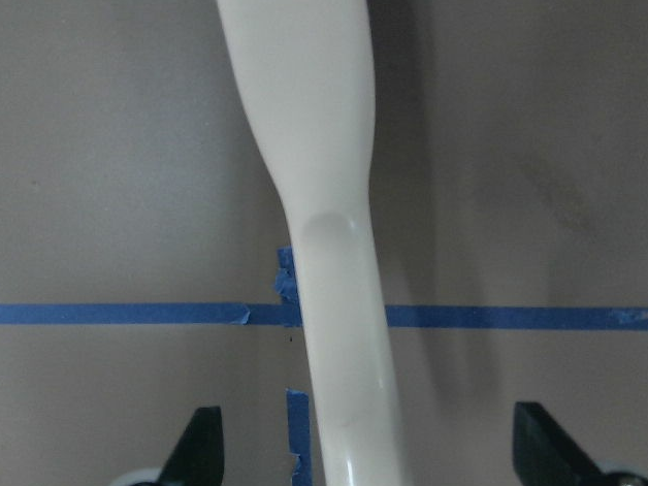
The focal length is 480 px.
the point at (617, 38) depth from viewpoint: 16.0 cm.
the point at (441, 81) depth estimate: 17.0 cm.
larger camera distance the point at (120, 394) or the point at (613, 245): The point at (120, 394).
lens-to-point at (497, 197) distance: 18.2 cm.
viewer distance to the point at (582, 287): 19.0 cm.
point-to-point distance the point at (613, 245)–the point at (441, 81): 9.2 cm.
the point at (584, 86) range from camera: 16.6 cm.
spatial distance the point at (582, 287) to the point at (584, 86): 7.7 cm.
